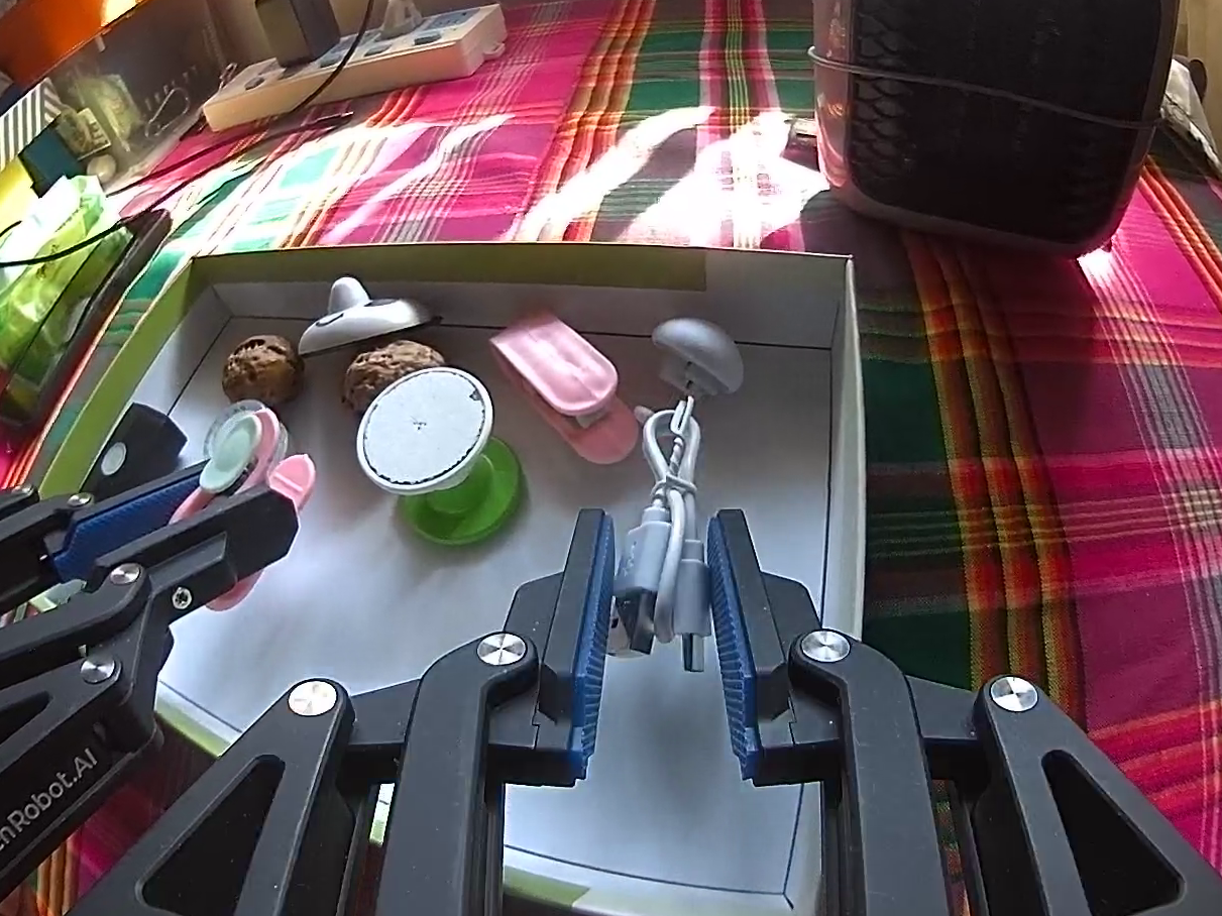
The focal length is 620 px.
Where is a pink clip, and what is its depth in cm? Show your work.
Pixel: (548, 358)
Endpoints: (519, 321), (630, 452)
Apparent size = sqrt((630 - 519)**2 + (452 - 321)**2) = 172 px
Physical size ~ 4.5 cm
Depth = focal length * physical size / apparent size = 620 * 4.5 / 172 = 16.2 cm
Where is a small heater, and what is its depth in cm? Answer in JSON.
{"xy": [997, 8], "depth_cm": 13.0}
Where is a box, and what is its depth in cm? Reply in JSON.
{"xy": [666, 836], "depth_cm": 10.1}
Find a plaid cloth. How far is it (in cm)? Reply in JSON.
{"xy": [1131, 495], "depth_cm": 13.3}
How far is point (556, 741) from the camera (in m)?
0.067
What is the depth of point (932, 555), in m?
0.134
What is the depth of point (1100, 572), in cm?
12.2
